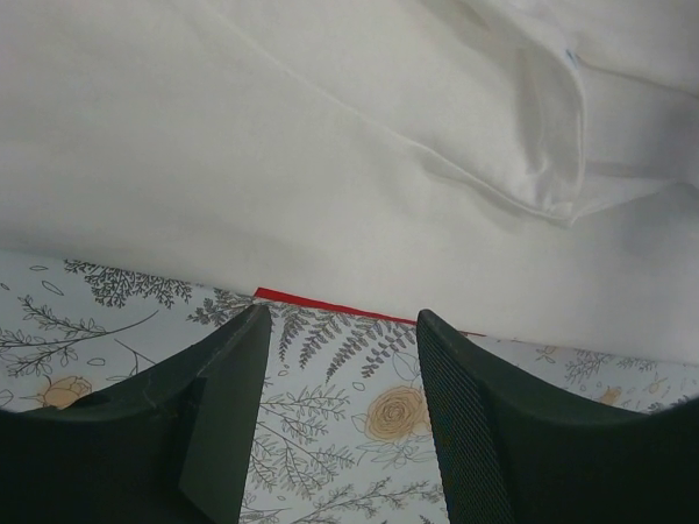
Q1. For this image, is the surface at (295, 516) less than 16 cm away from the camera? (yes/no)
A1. No.

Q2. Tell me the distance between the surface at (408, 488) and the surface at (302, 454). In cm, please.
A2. 8.9

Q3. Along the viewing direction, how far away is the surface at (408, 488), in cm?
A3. 30.3

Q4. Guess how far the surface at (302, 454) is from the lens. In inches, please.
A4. 10.3

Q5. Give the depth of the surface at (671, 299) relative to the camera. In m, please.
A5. 0.324

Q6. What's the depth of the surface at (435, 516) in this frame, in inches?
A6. 12.8

